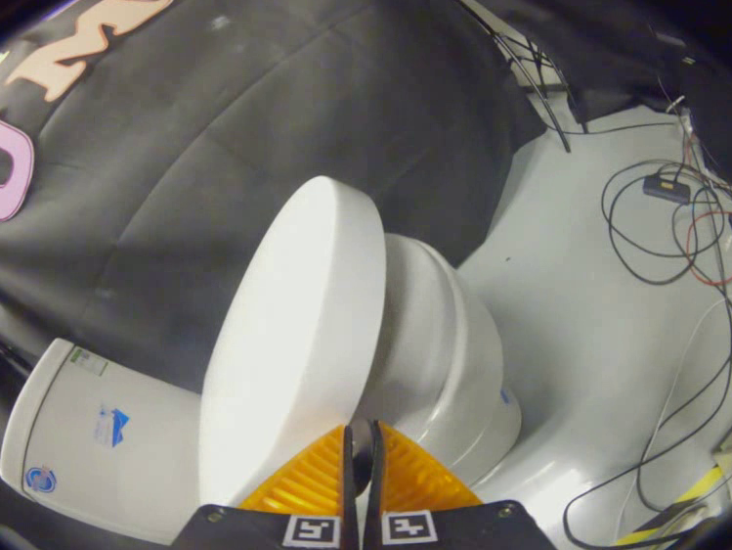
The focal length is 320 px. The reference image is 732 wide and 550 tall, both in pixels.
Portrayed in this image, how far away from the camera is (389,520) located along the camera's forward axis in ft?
0.190

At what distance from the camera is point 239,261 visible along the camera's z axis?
67.2cm

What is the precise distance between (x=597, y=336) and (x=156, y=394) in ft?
2.564

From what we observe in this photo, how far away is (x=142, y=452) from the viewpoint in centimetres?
29.5

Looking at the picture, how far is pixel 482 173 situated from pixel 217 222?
0.637 meters

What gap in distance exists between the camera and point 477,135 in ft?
2.261

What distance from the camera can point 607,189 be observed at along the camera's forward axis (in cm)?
61.2

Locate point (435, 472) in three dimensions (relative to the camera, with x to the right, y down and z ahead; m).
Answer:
(0.025, 0.077, 0.089)

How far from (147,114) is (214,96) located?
0.146m

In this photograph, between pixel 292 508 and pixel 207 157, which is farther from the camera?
pixel 207 157

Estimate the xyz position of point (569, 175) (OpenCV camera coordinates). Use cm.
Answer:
(56.9, -33.9, 73.6)

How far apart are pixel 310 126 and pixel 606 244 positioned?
2.224 ft

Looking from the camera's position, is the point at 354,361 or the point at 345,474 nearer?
the point at 345,474

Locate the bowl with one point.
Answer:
(445,354)

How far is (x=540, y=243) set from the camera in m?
0.696

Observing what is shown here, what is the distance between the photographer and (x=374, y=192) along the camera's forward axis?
67.6cm

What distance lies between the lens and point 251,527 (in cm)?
5.2

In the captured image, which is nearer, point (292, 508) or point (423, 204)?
point (292, 508)
